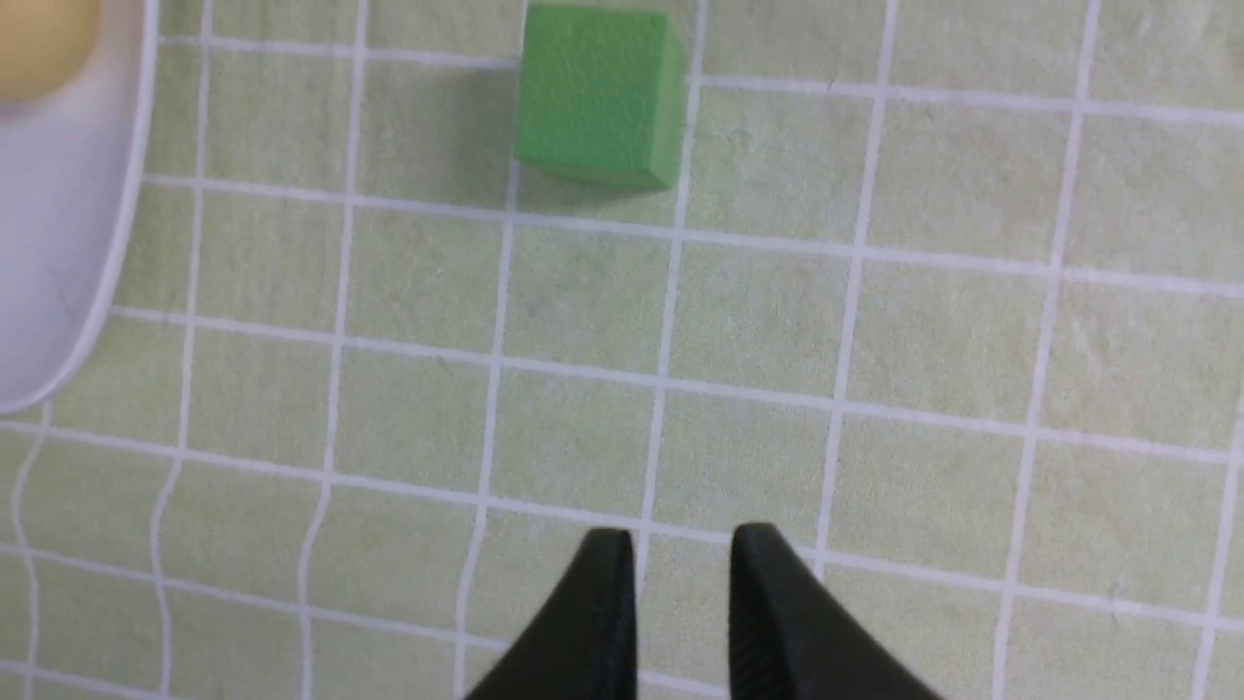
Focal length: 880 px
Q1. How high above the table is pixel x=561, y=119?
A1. 3.5 centimetres.

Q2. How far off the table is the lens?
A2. 24.1 centimetres.

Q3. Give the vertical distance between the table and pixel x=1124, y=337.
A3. 0.0 centimetres.

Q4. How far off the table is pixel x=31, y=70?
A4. 2.1 centimetres.

